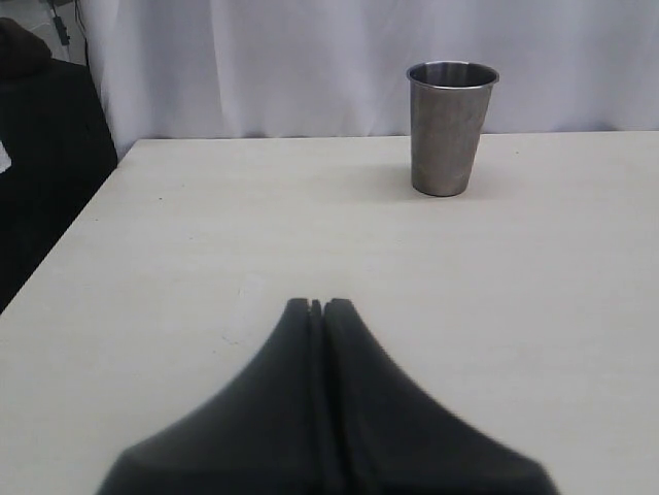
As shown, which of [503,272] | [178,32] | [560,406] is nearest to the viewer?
[560,406]

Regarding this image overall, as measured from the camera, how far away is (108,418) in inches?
12.73

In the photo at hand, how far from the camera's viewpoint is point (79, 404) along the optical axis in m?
0.332

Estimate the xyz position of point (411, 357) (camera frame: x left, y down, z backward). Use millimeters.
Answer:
(-59, 94, -360)

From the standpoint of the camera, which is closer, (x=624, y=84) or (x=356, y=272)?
(x=356, y=272)

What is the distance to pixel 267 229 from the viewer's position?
50.5 centimetres

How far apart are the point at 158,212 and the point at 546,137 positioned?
50.2 cm

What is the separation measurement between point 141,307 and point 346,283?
0.168 metres

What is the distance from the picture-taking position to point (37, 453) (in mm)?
304

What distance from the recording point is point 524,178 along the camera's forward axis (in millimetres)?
584

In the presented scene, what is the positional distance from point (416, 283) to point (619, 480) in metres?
0.194

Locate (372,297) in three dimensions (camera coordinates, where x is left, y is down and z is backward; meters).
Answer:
(-0.036, 0.060, -0.415)

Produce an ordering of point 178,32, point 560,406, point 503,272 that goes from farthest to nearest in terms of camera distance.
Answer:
point 178,32 → point 503,272 → point 560,406

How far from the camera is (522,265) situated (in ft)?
1.471

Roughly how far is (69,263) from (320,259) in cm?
22.7

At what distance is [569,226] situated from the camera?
0.499 m

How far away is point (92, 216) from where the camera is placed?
53.4cm

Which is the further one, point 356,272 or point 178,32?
point 178,32

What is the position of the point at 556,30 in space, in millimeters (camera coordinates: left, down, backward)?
(-282, -239, -631)

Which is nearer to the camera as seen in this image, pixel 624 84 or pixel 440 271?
pixel 440 271

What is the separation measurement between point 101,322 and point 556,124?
612 millimetres

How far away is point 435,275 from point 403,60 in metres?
0.324

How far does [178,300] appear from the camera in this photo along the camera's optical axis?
0.417 metres
